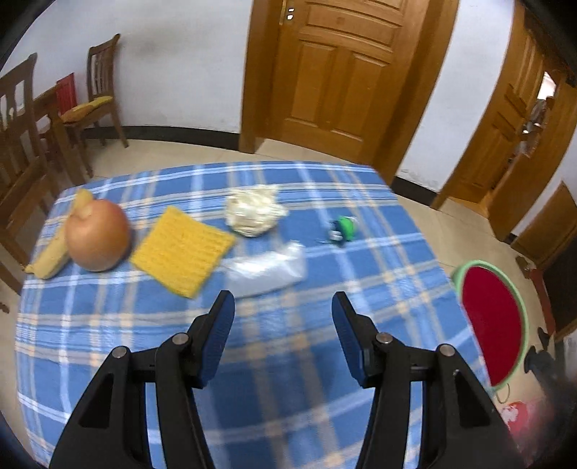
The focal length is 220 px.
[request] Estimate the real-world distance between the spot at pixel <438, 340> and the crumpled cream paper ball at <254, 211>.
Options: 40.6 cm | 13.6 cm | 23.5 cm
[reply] 23.5 cm
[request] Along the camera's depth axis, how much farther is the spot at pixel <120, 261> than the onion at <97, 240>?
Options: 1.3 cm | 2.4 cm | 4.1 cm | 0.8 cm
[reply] 4.1 cm
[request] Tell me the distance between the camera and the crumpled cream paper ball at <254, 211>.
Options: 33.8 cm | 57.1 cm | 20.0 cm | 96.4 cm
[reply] 20.0 cm
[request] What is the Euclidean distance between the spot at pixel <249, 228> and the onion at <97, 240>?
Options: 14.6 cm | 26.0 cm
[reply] 14.6 cm
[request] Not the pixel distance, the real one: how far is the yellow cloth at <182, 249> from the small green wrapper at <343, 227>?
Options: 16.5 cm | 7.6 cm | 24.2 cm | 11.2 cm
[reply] 16.5 cm
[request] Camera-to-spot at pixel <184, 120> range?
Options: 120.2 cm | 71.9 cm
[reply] 120.2 cm
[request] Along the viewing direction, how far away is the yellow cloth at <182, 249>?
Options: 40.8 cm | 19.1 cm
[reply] 19.1 cm
